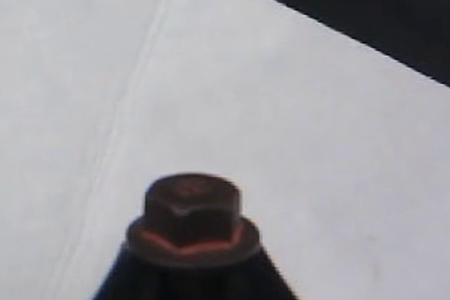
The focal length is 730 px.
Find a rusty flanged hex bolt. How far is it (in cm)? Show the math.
Pixel: (192, 209)
Edges: (144, 210), (239, 210)
Size in the image = 239 - 144 = 95 px
Real size: about 1.5 cm
Depth = focal length * real size / size in the image = 730 * 1.5 / 95 = 11.5 cm
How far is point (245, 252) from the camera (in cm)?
10.9
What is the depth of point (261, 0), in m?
0.434
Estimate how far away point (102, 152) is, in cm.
36.8
